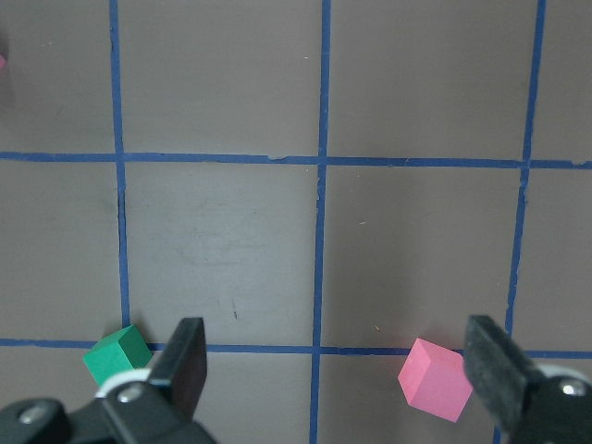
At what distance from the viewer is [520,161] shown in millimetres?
505

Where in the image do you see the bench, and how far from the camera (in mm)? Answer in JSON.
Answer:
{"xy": [222, 240], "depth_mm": 521}

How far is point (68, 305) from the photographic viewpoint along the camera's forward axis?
1.754 feet

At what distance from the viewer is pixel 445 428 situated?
559 mm

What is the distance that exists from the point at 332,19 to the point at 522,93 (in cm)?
23.1

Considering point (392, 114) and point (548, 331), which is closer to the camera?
point (392, 114)

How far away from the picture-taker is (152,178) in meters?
0.509

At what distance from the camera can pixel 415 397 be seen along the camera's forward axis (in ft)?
1.597

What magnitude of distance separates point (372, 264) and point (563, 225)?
0.233m

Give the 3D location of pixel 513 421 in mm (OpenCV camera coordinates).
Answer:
(38, 37, 78)

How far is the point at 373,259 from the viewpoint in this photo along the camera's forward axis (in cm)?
52.4

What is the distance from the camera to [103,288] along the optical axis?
1.742 ft

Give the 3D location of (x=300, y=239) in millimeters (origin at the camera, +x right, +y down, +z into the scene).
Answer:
(-4, 22, 521)

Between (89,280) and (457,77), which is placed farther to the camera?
(89,280)

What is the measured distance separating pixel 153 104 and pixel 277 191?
172 mm

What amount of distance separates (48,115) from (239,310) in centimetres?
31.9

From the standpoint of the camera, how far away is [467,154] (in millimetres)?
504
